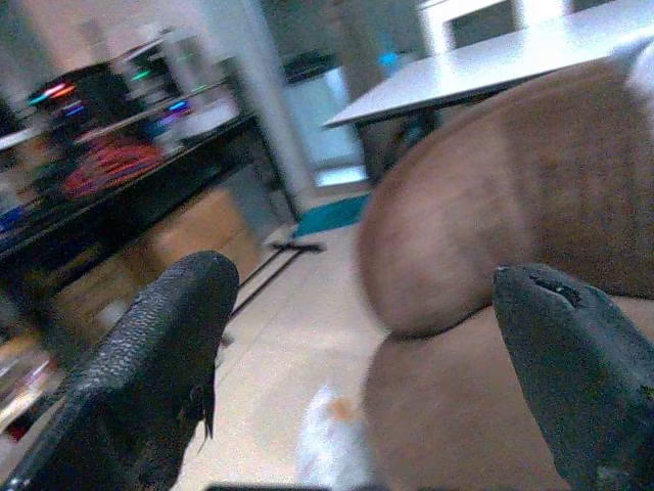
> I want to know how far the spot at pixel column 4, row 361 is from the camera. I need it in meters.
About 1.30 m.
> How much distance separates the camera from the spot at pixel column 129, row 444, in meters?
About 0.06 m.
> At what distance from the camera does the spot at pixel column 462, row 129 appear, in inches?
About 30 in.
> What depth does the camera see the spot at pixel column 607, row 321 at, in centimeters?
About 7 cm.
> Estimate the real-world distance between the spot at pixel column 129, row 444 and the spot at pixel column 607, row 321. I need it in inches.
About 3 in.
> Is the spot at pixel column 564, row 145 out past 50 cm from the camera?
Yes.
